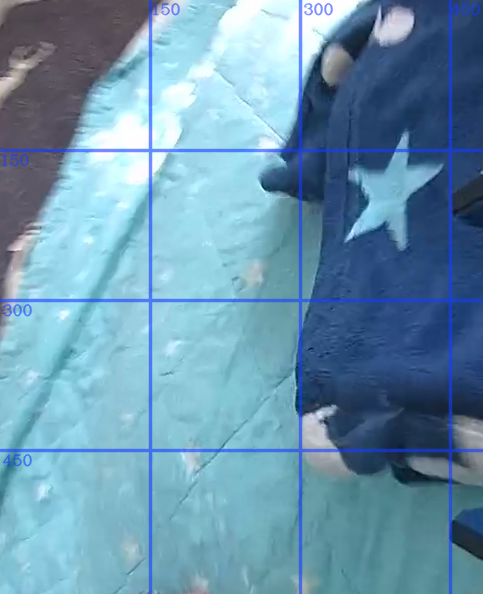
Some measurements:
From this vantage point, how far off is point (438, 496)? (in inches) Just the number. 7.5
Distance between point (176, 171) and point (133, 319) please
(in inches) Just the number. 6.7
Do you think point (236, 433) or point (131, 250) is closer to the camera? point (236, 433)
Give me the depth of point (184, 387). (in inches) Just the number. 15.0
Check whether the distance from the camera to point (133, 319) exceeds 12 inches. Yep
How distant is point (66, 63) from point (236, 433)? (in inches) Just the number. 41.6
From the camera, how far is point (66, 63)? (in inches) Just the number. 41.7
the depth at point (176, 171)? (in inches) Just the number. 22.0
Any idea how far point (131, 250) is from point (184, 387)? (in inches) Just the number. 16.4
